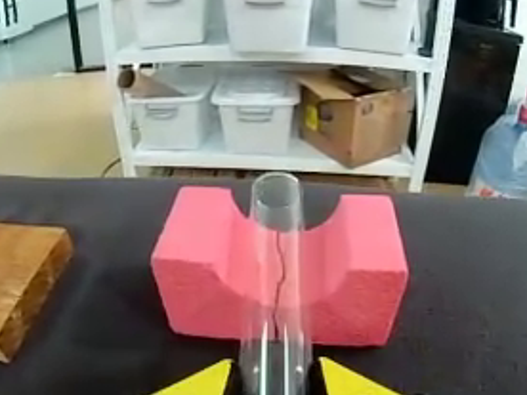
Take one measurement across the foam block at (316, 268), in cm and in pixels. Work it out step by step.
True size ≈ 7.9 cm
Edge pixels: (151, 261), (406, 273)
Size in pixels = √((406 − 151)² + (273 − 261)²) = 255 px
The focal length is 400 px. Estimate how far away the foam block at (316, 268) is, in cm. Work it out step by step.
Depth = focal length × true size ÷ size in pixels = 400 × 7.9 ÷ 255 = 12.4 cm
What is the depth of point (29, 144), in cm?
198.0
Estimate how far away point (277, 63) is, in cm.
155.5
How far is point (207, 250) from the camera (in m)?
0.125
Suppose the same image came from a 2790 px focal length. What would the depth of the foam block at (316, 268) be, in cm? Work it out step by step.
Depth = focal length × true size ÷ size in pixels = 2790 × 7.9 ÷ 255 = 86.4 cm
